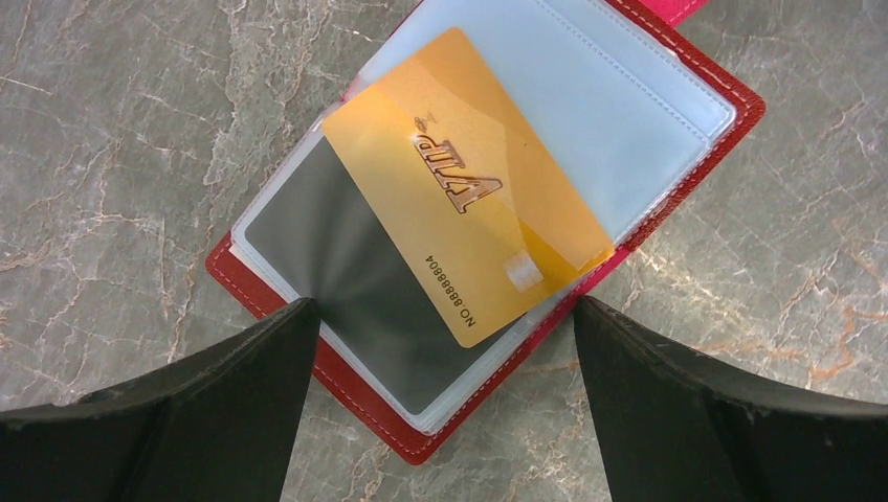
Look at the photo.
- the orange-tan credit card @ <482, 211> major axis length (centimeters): 8
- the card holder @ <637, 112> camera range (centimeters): 13
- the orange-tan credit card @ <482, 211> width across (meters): 0.05
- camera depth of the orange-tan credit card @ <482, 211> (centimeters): 14
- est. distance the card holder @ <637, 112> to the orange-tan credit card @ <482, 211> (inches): 2
